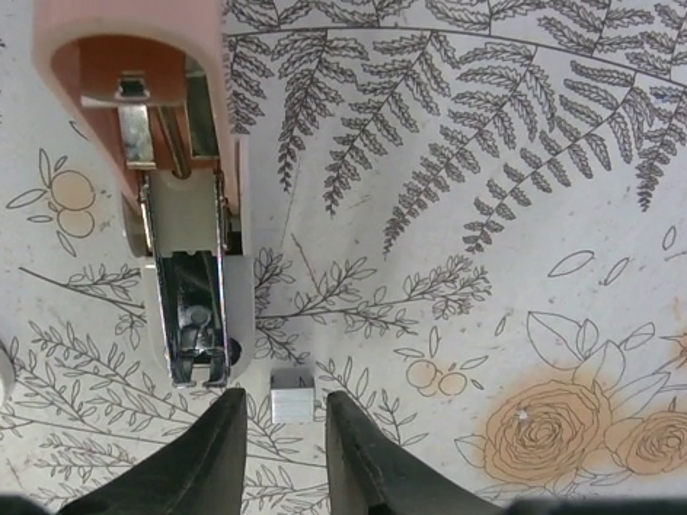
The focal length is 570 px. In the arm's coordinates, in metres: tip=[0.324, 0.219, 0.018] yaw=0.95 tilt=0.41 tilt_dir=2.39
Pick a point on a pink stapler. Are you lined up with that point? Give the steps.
Pink stapler: at (125, 45)
Spot straight below the gripper: (283, 385)
Error right in the image ≈ -0.021 m
Error up in the image ≈ 0.084 m
Image right, in the arm's axes = (cos(yaw), sin(yaw)) = (cos(0.95), sin(0.95)) = (0.582, 0.813)
Image up, in the arm's axes = (-sin(yaw), cos(yaw)) = (-0.813, 0.582)
Move = error right * image right + error up * image up = -0.021 * (0.582, 0.813) + 0.084 * (-0.813, 0.582) = (-0.081, 0.032) m
Goal = tip + move = (0.324, 0.219) + (-0.081, 0.032) = (0.243, 0.251) m
Distance to move = sqrt((-0.081)^2 + 0.032^2) = 0.087 m
Lined up (within 0.02 m)? 0.087 >= 0.02, so no
